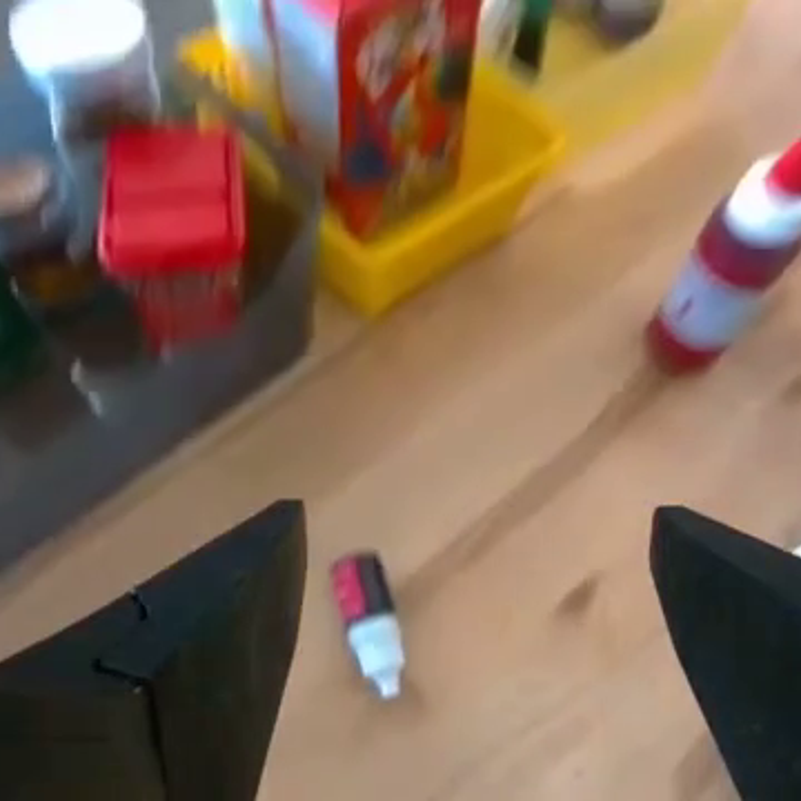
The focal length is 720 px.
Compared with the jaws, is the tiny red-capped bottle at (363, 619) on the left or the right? Left.
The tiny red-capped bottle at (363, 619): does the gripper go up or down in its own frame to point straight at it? Down.
